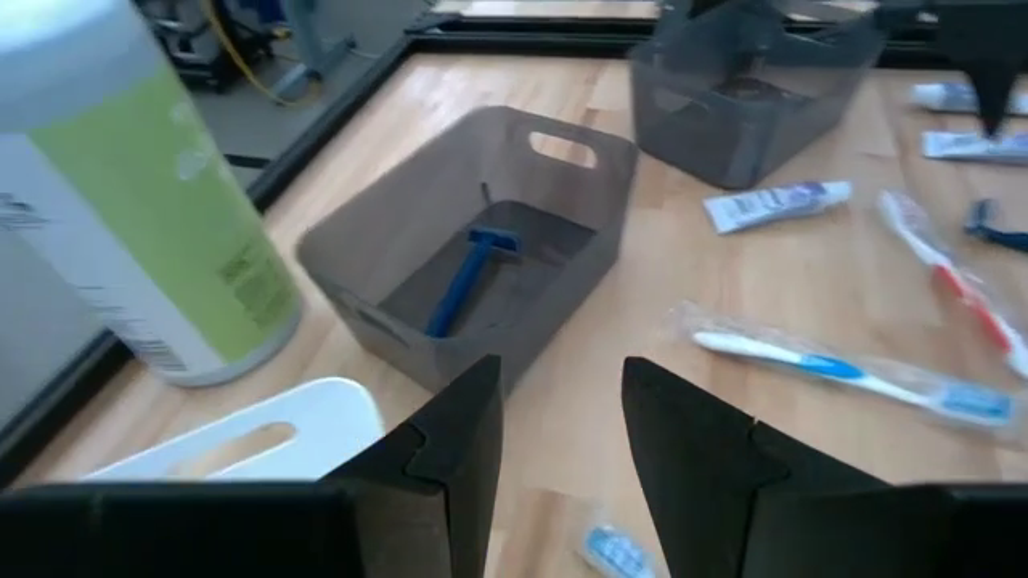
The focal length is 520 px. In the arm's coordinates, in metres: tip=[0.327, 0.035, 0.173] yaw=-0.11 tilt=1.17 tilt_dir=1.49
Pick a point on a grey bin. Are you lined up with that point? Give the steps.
Grey bin: at (484, 179)
Spot straight below the gripper: below the picture
Error right in the picture ≈ -0.049 m
Error up in the picture ≈ 0.304 m
Picture right, in the arm's axes = (cos(yaw), sin(yaw)) = (cos(-0.11), sin(-0.11)) = (0.994, -0.110)
Picture up, in the arm's axes = (-sin(yaw), cos(yaw)) = (0.110, 0.994)
Move = error right × picture right + error up × picture up = -0.049 × (0.994, -0.110) + 0.304 × (0.110, 0.994) = (-0.015, 0.308) m
Target = tip + move = (0.327, 0.035) + (-0.015, 0.308) = (0.312, 0.343) m
Length of the move = √((-0.015)² + 0.308²) = 0.308 m
Lined up (within 0.02 m)? 0.308 ≥ 0.02, so no
